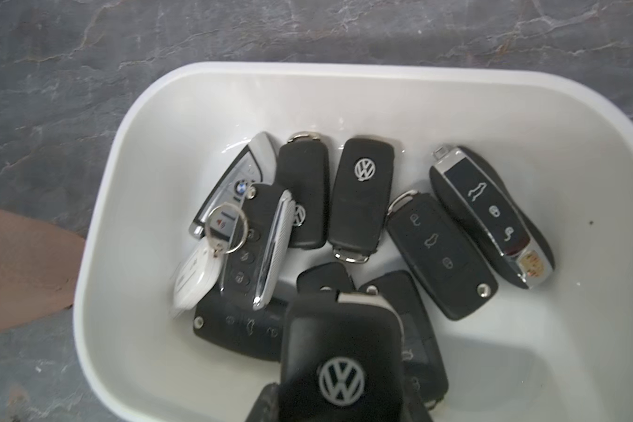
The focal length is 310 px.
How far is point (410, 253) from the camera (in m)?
0.171
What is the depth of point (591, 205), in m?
0.139
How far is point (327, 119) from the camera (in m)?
0.185
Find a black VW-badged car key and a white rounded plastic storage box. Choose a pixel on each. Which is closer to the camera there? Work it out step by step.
Black VW-badged car key: pixel (341, 369), depth ≈ 8.0 cm
White rounded plastic storage box: pixel (383, 70), depth ≈ 14.0 cm
Comparison: 8.0 < 14.0
Closer to the camera: black VW-badged car key
